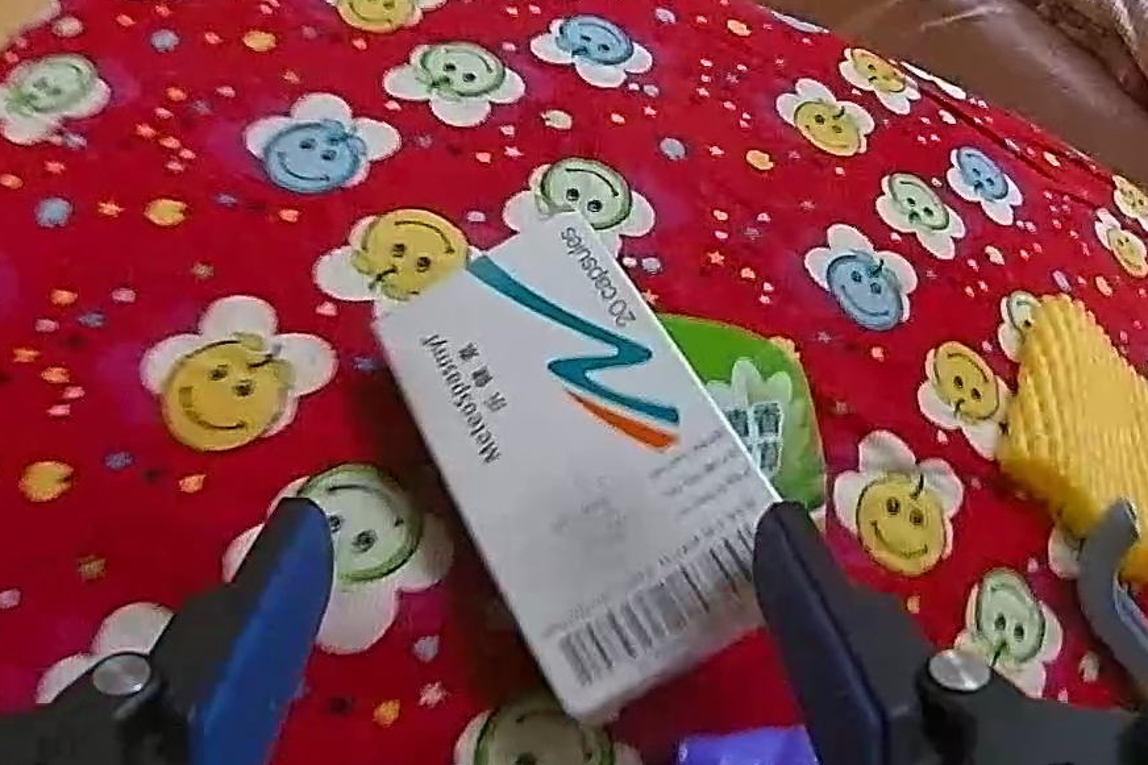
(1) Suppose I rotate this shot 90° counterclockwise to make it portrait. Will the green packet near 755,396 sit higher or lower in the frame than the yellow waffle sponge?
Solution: lower
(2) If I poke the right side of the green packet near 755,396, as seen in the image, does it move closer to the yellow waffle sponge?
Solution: no
